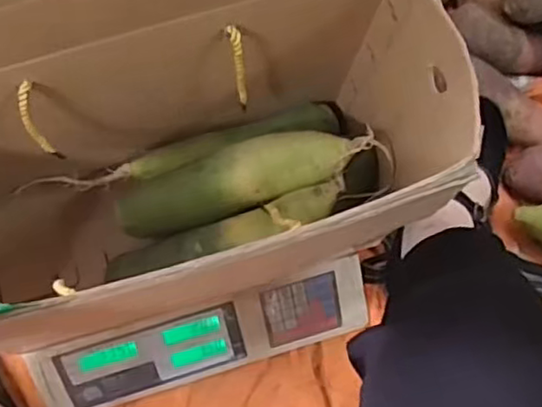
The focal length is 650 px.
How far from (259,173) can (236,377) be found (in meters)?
0.259

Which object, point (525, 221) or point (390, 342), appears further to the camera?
point (525, 221)

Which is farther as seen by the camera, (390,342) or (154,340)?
(154,340)

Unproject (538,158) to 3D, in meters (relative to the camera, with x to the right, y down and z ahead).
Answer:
(0.286, -0.049, 0.710)

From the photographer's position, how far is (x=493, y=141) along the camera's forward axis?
2.289ft

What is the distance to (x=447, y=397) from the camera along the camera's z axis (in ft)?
0.967

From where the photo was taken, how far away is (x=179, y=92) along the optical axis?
503 mm

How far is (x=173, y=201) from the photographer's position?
1.687 feet

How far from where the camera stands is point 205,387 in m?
0.673

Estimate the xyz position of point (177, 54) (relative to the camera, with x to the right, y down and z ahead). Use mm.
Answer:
(-63, -101, 433)

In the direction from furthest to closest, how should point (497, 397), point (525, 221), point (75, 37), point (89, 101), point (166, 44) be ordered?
point (525, 221) > point (89, 101) > point (166, 44) > point (75, 37) > point (497, 397)

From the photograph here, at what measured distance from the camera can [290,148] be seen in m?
0.518

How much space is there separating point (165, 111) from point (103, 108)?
0.059 metres

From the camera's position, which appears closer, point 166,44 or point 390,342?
point 390,342

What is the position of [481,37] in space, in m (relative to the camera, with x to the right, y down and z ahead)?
(0.240, -0.190, 0.750)

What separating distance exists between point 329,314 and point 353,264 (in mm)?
61

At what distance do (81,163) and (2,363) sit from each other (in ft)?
0.786

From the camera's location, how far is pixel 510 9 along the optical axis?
0.719 metres

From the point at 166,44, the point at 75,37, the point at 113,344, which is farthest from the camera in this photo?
the point at 113,344

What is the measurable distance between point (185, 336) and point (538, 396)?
16.47 inches

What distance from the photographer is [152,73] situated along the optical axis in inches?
17.92

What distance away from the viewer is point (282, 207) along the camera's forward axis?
19.89 inches

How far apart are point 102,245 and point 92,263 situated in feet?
0.064
